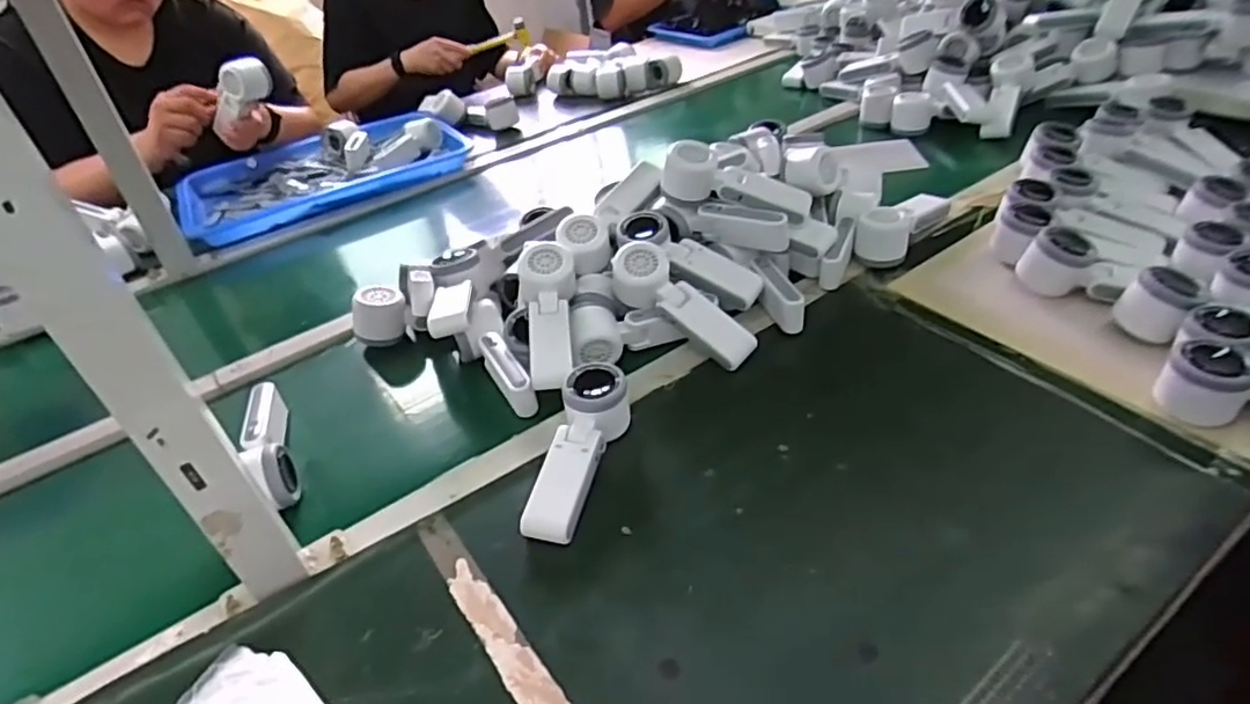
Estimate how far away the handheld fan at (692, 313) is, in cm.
72.1
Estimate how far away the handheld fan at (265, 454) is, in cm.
65.9
